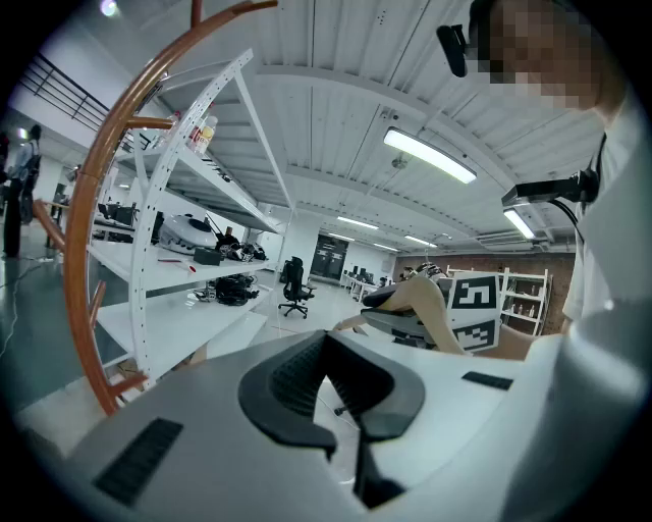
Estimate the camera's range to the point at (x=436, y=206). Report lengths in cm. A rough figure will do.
roughly 314 cm
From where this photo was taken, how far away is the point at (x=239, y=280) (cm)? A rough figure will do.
roughly 148 cm
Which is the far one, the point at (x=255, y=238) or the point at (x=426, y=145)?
the point at (x=255, y=238)
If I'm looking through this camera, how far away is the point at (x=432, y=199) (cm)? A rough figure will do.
roughly 291 cm
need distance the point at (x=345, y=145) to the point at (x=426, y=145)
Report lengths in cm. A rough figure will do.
roughly 129 cm
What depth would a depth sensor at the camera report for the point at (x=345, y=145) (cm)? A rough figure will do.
roughly 210 cm
